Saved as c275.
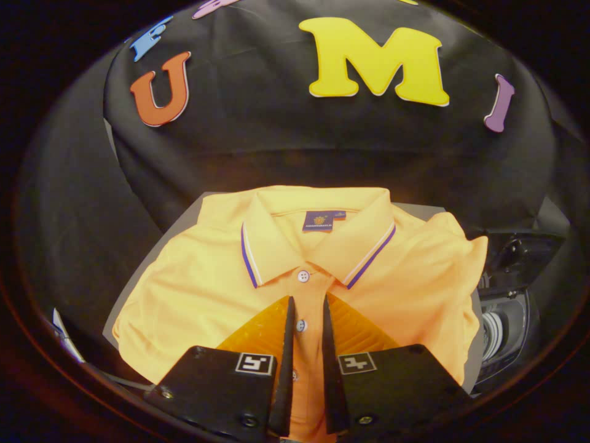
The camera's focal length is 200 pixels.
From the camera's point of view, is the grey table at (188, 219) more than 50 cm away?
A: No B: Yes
A
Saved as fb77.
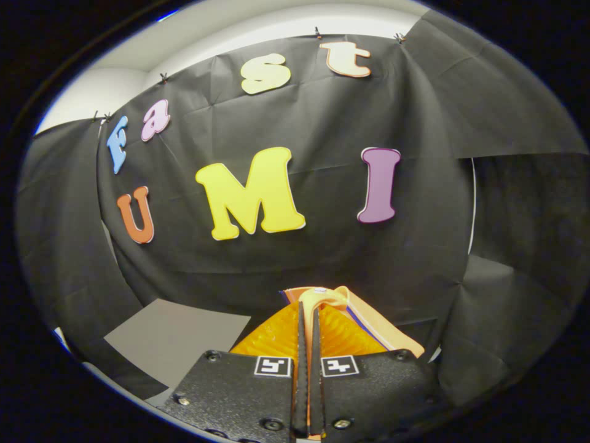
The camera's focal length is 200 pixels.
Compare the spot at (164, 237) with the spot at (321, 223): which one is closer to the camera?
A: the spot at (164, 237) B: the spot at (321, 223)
B
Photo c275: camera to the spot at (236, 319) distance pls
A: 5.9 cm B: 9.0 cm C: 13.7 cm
C
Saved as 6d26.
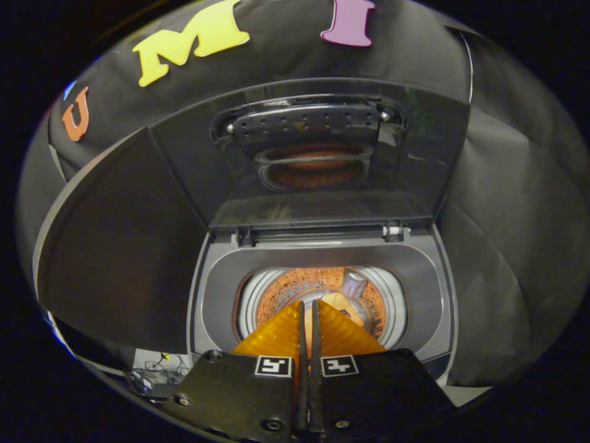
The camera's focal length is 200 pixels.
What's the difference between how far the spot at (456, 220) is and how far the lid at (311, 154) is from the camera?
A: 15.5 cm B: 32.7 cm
B
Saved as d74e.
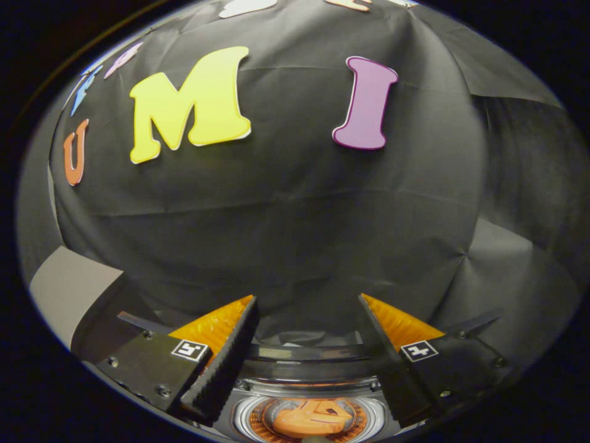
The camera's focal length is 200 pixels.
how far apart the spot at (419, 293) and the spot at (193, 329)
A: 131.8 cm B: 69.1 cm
B
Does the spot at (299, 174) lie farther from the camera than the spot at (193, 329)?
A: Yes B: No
A
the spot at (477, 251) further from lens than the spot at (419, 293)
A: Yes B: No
B
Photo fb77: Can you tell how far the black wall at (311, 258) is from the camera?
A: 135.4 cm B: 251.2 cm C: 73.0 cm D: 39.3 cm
C
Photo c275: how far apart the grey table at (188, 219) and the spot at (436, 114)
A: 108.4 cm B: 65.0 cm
B
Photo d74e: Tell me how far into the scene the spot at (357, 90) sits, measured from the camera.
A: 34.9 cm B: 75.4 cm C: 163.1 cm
A
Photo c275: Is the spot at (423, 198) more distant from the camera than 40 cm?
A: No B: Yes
B
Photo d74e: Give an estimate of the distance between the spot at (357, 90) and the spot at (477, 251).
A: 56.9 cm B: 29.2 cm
A
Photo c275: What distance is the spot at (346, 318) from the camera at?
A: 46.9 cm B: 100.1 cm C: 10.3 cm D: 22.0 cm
C
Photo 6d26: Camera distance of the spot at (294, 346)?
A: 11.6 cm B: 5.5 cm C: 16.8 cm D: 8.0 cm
D
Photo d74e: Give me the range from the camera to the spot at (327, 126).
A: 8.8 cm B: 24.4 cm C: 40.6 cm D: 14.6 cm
C
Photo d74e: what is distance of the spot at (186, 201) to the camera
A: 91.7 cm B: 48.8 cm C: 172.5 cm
B
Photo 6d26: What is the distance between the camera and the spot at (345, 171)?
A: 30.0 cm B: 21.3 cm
B
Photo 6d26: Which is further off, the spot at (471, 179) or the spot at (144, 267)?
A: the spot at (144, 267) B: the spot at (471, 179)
B
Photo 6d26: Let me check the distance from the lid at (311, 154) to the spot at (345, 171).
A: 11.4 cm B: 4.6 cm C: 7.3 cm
B
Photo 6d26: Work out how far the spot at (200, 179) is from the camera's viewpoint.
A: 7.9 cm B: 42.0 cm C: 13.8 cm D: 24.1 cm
D
